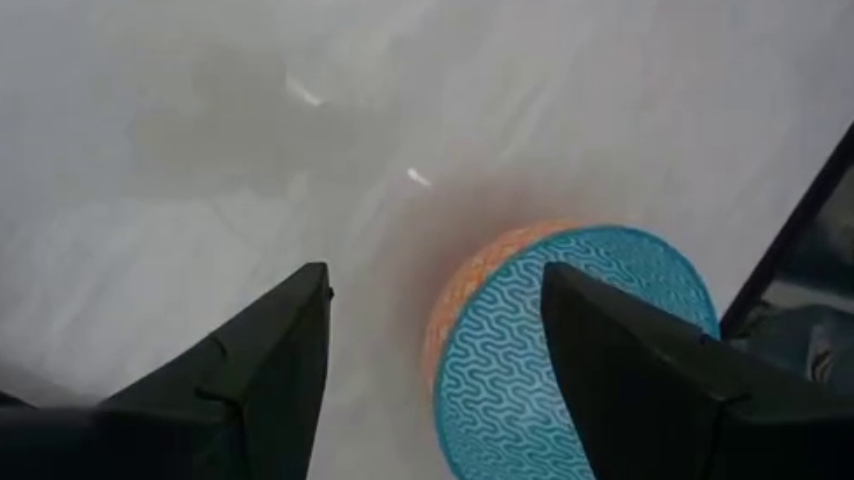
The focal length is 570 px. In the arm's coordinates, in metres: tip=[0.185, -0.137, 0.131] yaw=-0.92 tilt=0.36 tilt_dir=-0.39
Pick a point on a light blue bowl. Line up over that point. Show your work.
Light blue bowl: pixel (511, 444)
Where the gripper would land: (317, 177)
Gap right in the picture ≈ 0.062 m
Gap up in the picture ≈ -0.097 m
Picture right, in the arm's axes = (cos(yaw), sin(yaw)) = (cos(-0.92), sin(-0.92)) = (0.606, -0.796)
Picture up, in the arm's axes = (-sin(yaw), cos(yaw)) = (0.796, 0.606)
Move = gap right × picture right + gap up × picture up = 0.062 × (0.606, -0.796) + (-0.097) × (0.796, 0.606) = (-0.040, -0.108) m
Goal = tip + move = (0.185, -0.137) + (-0.040, -0.108) = (0.145, -0.245) m
Distance to move = √((-0.040)² + (-0.108)²) = 0.115 m
Lined up already (within 0.02 m)? 0.115 ≥ 0.02, so no
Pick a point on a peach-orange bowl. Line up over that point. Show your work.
Peach-orange bowl: pixel (515, 240)
Where the gripper would land: (317, 177)
Gap right in the picture ≈ 0.071 m
Gap up in the picture ≈ -0.023 m
Picture right, in the arm's axes = (cos(yaw), sin(yaw)) = (cos(-0.92), sin(-0.92)) = (0.606, -0.796)
Picture up, in the arm's axes = (-sin(yaw), cos(yaw)) = (0.796, 0.606)
Move = gap right × picture right + gap up × picture up = 0.071 × (0.606, -0.796) + (-0.023) × (0.796, 0.606) = (0.025, -0.070) m
Goal = tip + move = (0.185, -0.137) + (0.025, -0.070) = (0.210, -0.207) m
Distance to move = √(0.025² + (-0.070)²) = 0.074 m
Lined up already (within 0.02 m)? 0.074 ≥ 0.02, so no
